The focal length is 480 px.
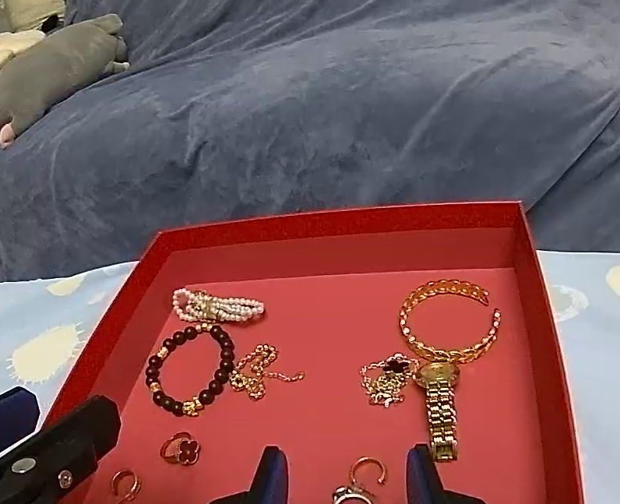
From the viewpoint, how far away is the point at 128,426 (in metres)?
0.254

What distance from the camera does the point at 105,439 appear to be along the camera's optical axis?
13.5 centimetres

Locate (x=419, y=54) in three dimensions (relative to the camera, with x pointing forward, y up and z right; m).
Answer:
(0.710, 0.321, 0.167)

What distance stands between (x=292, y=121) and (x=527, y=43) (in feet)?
1.362

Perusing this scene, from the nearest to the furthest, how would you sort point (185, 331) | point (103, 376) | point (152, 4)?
1. point (103, 376)
2. point (185, 331)
3. point (152, 4)

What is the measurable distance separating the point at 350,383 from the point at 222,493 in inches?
3.49

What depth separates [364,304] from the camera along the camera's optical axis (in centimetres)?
29.1

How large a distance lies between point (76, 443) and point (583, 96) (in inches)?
28.56

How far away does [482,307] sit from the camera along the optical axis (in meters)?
0.265

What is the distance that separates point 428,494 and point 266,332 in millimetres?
207

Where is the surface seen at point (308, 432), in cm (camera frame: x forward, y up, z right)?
(22.8, -9.0, -0.1)

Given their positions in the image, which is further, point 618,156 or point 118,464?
point 618,156

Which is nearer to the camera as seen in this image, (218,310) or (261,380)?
(261,380)

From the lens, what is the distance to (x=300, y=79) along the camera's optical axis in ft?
2.425

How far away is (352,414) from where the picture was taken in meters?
0.230

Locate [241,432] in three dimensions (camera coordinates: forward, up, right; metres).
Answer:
(0.236, -0.093, -0.037)

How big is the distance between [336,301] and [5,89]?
1.092 metres

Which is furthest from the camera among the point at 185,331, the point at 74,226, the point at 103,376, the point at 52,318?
the point at 74,226

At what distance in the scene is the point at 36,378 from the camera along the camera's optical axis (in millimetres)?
305

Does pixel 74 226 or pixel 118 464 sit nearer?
pixel 118 464

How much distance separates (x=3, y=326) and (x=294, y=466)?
1.036 ft

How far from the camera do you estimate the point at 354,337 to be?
0.892 ft

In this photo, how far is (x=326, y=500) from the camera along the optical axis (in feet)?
0.640
